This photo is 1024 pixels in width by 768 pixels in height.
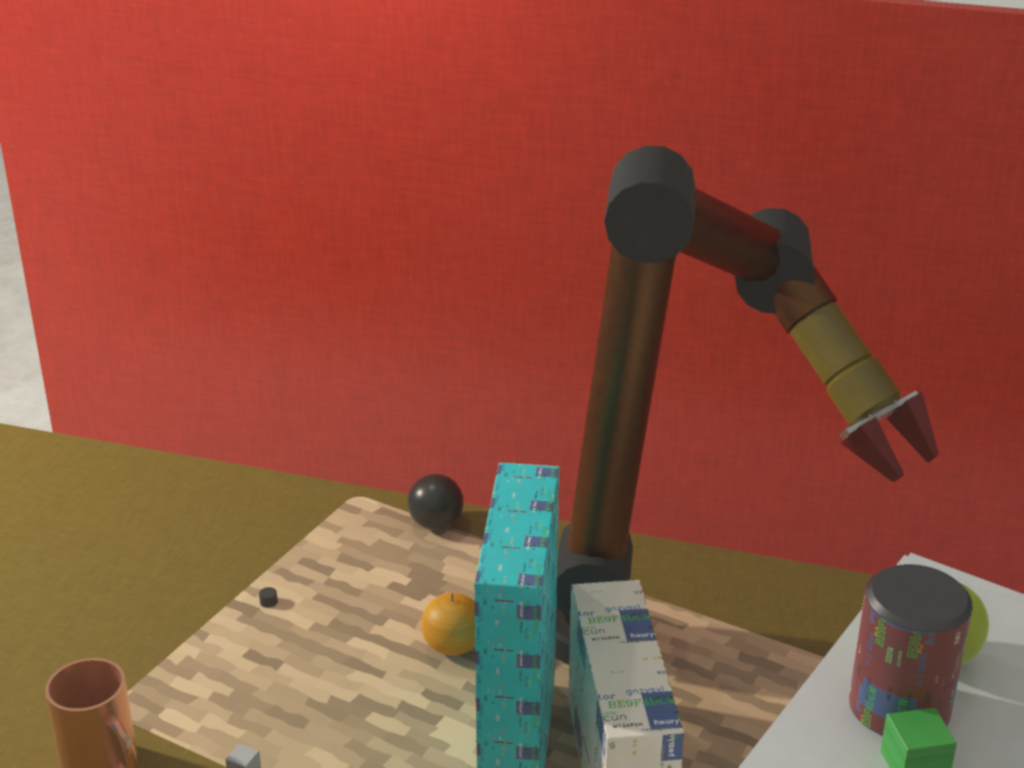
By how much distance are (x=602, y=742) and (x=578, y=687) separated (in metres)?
0.143

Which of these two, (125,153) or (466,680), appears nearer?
(466,680)

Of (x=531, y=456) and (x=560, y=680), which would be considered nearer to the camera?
(x=560, y=680)

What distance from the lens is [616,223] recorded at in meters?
1.350

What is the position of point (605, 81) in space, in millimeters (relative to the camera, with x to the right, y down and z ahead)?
(107, -346, 1754)

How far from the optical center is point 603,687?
1.362 m

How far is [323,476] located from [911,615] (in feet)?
4.050

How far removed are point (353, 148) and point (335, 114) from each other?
4.7 cm

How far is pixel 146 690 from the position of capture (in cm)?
158.0

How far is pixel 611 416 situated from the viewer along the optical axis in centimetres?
146.8

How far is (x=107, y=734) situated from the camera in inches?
56.23

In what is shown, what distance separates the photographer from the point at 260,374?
2.108 metres

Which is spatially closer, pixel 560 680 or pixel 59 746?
pixel 59 746

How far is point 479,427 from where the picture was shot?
2048mm

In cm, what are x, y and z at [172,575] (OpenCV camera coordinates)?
(-38.6, 21.8, 174.3)

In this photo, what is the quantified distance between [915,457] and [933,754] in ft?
2.843

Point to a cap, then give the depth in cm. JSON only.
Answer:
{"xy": [268, 597], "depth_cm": 168.8}

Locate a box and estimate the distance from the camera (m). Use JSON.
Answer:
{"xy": [517, 618], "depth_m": 1.310}

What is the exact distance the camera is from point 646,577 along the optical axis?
174.2 cm
